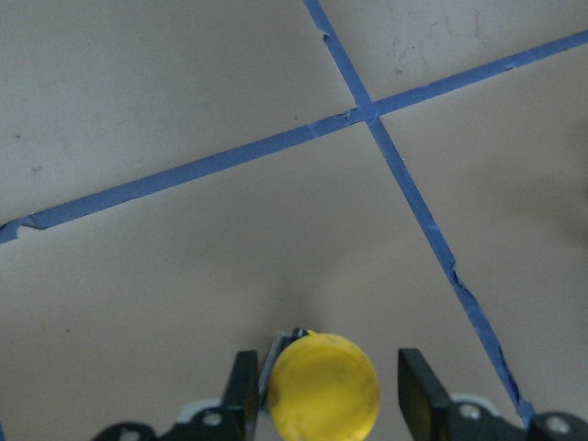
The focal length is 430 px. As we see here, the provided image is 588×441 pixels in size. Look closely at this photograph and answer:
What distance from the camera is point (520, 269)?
0.821ft

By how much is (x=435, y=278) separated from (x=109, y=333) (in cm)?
17.3

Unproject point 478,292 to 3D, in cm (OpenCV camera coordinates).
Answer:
(10.3, 4.1, 24.2)

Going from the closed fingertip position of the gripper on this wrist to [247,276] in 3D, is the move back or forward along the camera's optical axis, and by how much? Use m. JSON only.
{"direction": "forward", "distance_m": 0.064}

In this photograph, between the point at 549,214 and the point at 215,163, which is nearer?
the point at 215,163

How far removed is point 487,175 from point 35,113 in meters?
0.264

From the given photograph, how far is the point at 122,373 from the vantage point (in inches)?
7.95

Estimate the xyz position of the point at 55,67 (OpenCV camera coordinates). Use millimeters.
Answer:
(-136, -86, 240)

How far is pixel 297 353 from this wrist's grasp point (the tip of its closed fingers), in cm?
2.1

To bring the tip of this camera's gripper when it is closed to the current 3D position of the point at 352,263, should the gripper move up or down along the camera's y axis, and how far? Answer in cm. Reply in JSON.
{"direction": "up", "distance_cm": 3.4}

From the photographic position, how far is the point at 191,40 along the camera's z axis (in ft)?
0.850

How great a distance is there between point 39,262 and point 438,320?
0.684ft

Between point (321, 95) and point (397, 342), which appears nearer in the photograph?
point (397, 342)

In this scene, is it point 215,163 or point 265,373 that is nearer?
point 265,373

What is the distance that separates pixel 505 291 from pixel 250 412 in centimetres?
18.1

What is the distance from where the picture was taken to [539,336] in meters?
0.240

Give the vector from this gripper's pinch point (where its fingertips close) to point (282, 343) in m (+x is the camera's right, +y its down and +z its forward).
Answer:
(-0.019, 0.004, 0.055)

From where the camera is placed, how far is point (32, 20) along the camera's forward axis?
0.808 ft

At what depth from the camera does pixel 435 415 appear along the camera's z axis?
0.112m

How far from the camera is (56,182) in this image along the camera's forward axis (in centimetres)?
22.2

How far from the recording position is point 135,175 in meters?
0.230

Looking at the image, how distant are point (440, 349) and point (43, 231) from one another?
0.704 ft

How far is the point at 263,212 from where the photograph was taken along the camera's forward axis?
0.236 m

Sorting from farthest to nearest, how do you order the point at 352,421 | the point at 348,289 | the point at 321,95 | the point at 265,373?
the point at 321,95 → the point at 348,289 → the point at 265,373 → the point at 352,421

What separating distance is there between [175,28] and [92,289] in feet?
0.530

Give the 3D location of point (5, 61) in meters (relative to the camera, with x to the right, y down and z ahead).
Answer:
(-0.162, -0.089, 0.237)

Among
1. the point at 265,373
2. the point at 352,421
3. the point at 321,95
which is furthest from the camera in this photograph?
the point at 321,95
